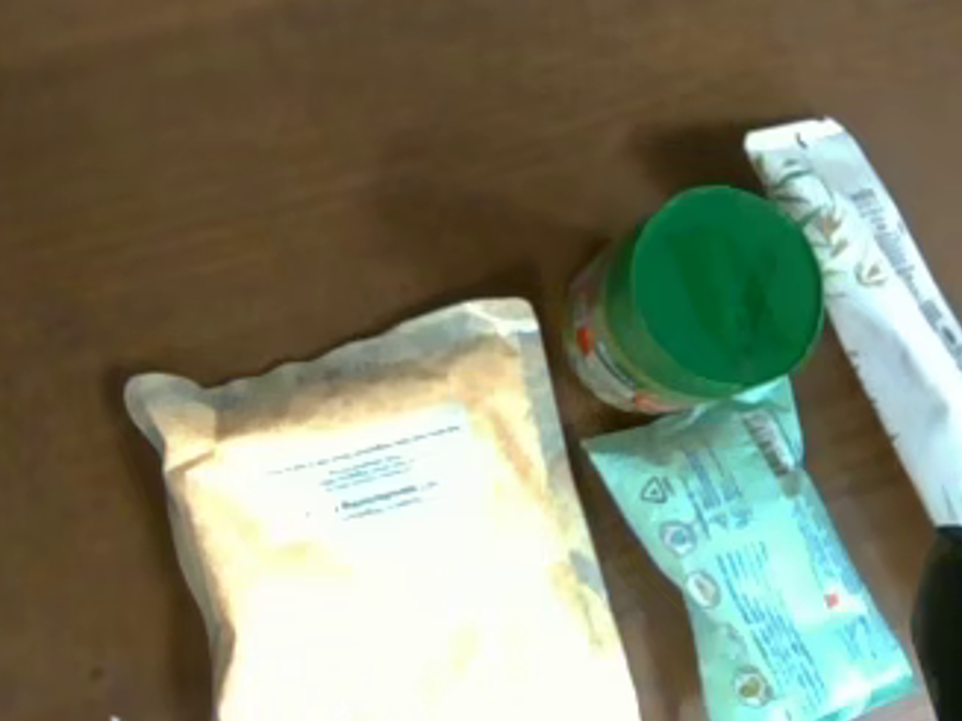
How far to the left or right of where the gripper is pointing is the packet at pixel column 378, row 522? Tell me briefly. I'd say 2.4 cm to the left.
What translation of the gripper, in its own frame, lands the fingertips on the teal pouch? Tell me briefly. Move 12.1 cm to the right, 19.5 cm down and 15.6 cm forward.
How far forward, along the gripper's axis, is the packet at pixel column 378, row 522 from the tips of the jaws? Tell me briefly. Close to 18.0 cm.
